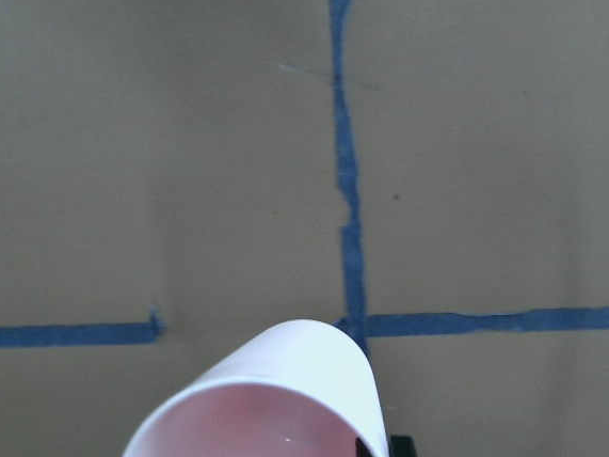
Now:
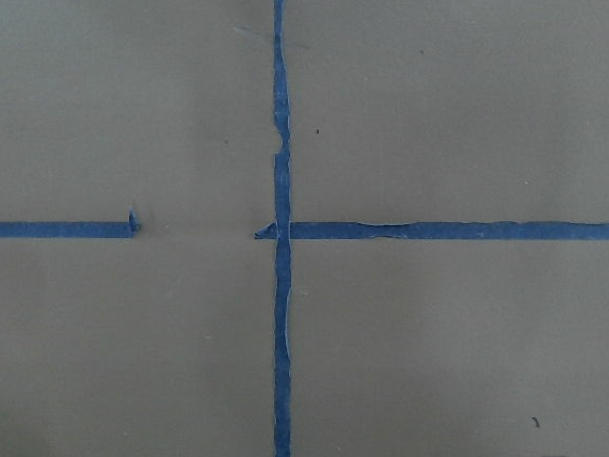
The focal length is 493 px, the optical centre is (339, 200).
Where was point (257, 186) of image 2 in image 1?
[319, 269]
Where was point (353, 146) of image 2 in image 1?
[444, 214]
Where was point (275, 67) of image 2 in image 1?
[337, 115]
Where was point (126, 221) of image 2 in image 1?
[145, 322]
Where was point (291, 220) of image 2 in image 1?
[368, 313]
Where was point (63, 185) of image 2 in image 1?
[57, 277]
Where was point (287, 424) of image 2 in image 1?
out of view
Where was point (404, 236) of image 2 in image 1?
[516, 328]
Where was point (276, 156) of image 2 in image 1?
[343, 230]
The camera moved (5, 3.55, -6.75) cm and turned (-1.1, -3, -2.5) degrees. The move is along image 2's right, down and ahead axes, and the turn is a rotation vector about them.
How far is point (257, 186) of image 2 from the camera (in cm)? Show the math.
Same point in image 1: (319, 269)
Lens distortion: small
Corrected for the turn = (319, 269) rotated by (1.1, 3, 2.5) degrees = (342, 259)
Parallax in x = 342 - 257 = 85 px
Pixels from centre = 342 - 339 = 3 px
Depth = (focal length * move right - pixels from centre * move ahead) / parallax = (493 * 5 - 3 * (-6.75)) / 85 = (2465 - (-20.25)) / 85 = 2485.25 / 85 = 29.2 cm
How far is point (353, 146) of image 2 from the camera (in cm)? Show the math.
Same point in image 1: (444, 214)
Lens distortion: small
Corrected for the turn = (444, 214) rotated by (1.1, 3, 2.5) degrees = (471, 210)
Parallax in x = 471 - 353 = 118 px
Pixels from centre = 471 - 339 = 132 px
Depth = (focal length * move right - pixels from centre * move ahead) / parallax = (493 * 5 - 132 * (-6.75)) / 118 = (2465 - (-891)) / 118 = 3356 / 118 = 28.4 cm
